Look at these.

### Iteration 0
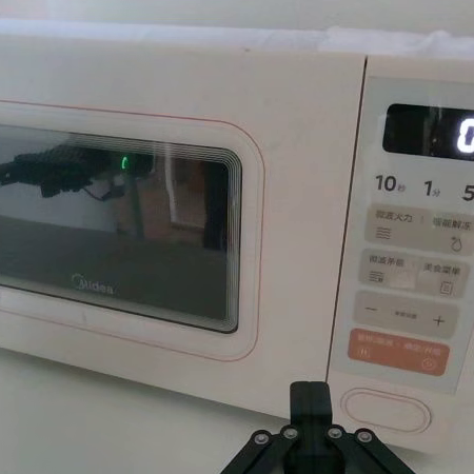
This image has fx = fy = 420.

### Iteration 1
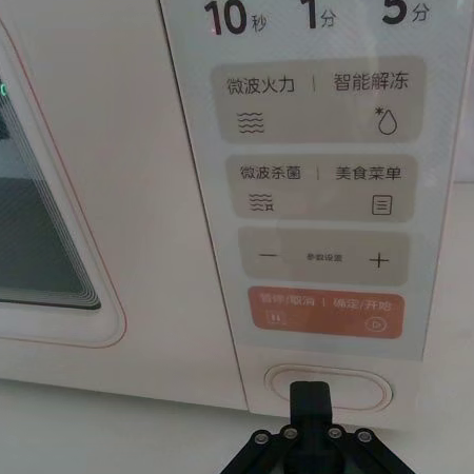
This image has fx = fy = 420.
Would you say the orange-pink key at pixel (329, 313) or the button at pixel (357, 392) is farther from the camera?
The button
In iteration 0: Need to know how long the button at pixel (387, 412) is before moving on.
~5.9cm
